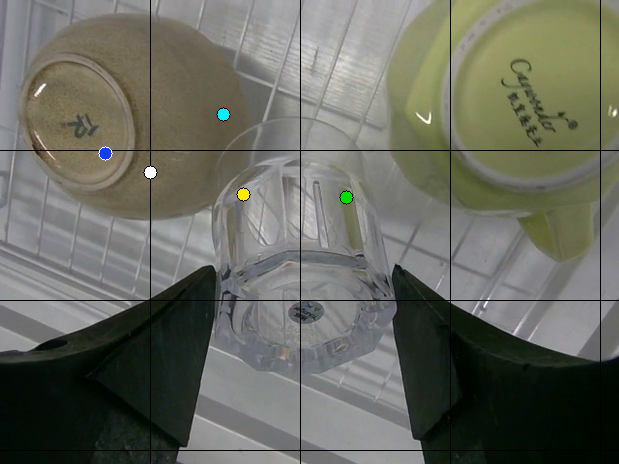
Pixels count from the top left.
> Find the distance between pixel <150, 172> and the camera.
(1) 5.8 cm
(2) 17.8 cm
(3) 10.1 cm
(2)
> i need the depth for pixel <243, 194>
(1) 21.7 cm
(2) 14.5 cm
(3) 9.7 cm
(2)
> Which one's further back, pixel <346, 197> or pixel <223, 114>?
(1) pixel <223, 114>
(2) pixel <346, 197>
(1)
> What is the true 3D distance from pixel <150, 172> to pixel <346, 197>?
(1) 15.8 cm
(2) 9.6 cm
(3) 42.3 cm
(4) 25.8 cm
(2)
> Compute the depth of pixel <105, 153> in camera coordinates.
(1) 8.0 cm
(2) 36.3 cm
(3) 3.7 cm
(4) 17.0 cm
(4)
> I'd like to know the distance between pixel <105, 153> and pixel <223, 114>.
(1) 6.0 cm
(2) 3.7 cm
(1)
